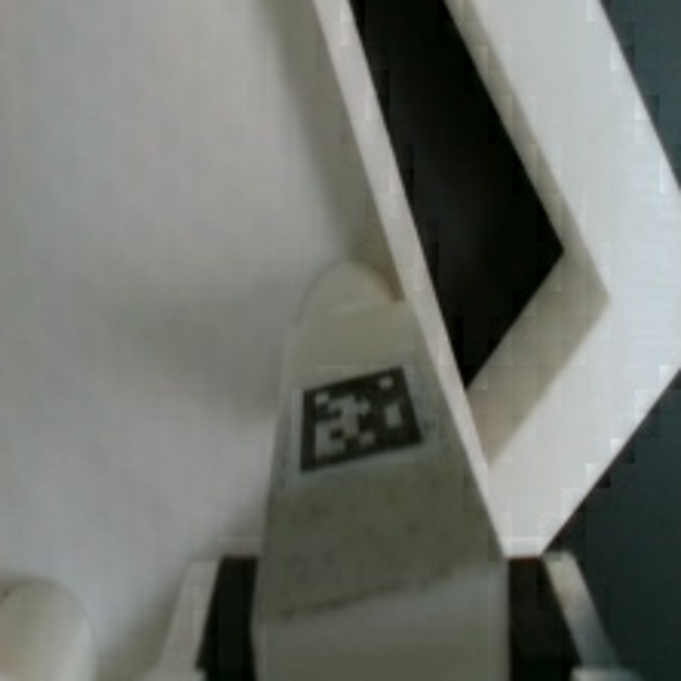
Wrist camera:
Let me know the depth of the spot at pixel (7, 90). 12.9cm
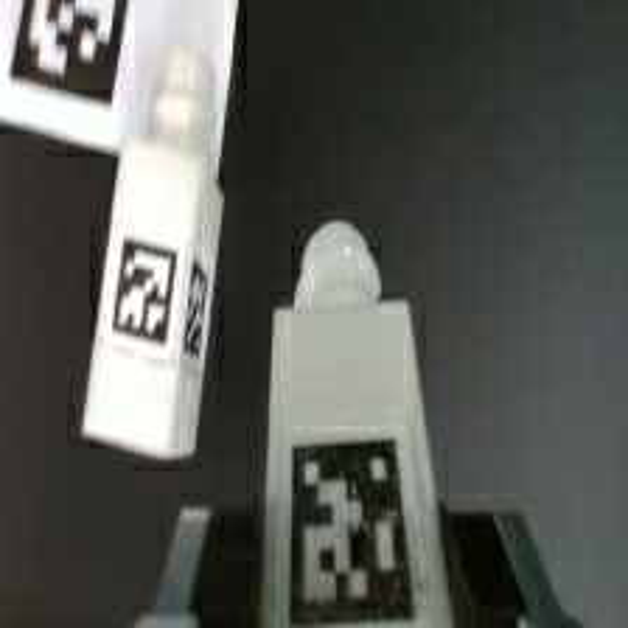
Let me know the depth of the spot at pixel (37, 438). 18.1cm
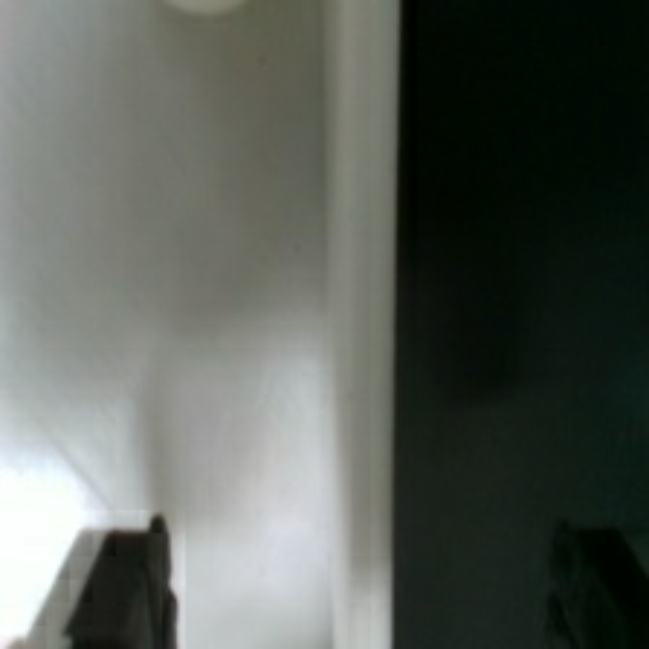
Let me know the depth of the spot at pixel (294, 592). 11.2cm
